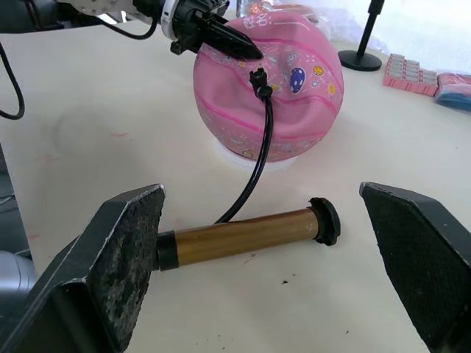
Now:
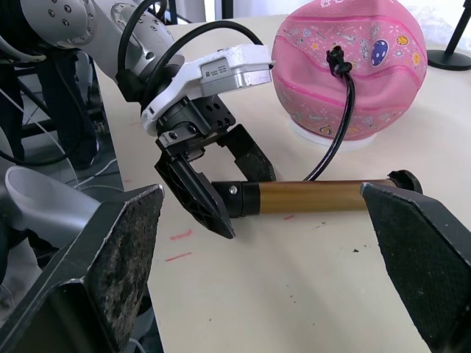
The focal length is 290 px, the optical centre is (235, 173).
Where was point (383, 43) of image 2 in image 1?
[300, 72]
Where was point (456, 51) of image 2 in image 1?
[366, 52]
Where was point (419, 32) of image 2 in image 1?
[331, 57]
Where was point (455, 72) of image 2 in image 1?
[367, 73]
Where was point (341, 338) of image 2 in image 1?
out of view
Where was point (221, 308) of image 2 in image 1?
out of view
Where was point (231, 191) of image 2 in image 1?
hidden
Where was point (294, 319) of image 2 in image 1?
out of view
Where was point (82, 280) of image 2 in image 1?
on the gripper
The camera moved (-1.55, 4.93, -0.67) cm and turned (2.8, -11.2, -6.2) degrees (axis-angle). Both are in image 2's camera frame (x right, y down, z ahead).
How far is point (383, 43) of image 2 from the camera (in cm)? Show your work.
Same point in image 1: (300, 72)
Lens distortion: small
Without the rotation = (300, 72) rotated by (-2.8, 11.2, 6.2) degrees = (372, 92)
Parallax in y = 92 - 43 = 49 px
Pixels from centre = 92 - 173 = -81 px
Depth = (focal length × move down - pixels from centre × move ahead) / parallax = (290 × 4.93 - (-81) × (-0.67)) / 49 = (1429.7 - 54.27) / 49 = 1375.43 / 49 = 28.1 cm
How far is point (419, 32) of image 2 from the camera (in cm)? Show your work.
Same point in image 1: (331, 57)
Lens distortion: small
Without the rotation = (331, 57) rotated by (-2.8, 11.2, 6.2) degrees = (409, 78)
Parallax in y = 78 - 32 = 46 px
Pixels from centre = 78 - 173 = -95 px
Depth = (focal length × move down - pixels from centre × move ahead) / parallax = (290 × 4.93 - (-95) × (-0.67)) / 46 = (1429.7 - 63.65) / 46 = 1366.05 / 46 = 29.7 cm
